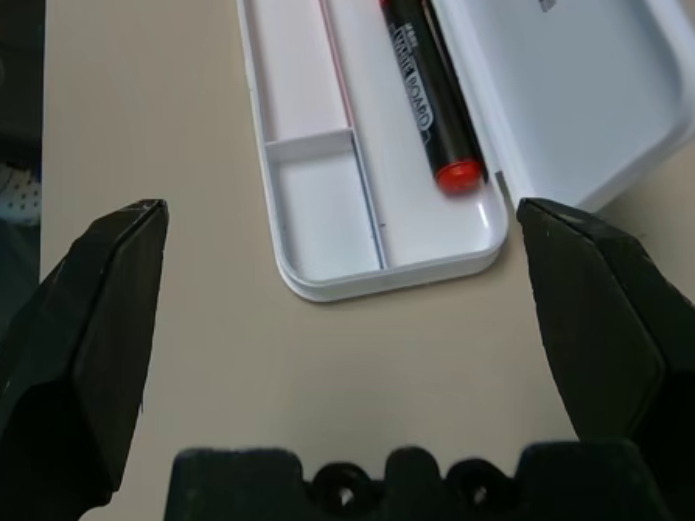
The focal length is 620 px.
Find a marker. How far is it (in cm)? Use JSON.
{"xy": [448, 140], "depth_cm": 22.9}
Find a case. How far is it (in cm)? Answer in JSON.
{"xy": [576, 47], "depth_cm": 19.0}
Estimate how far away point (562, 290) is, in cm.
10.4
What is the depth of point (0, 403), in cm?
7.1
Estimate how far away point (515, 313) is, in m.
0.214
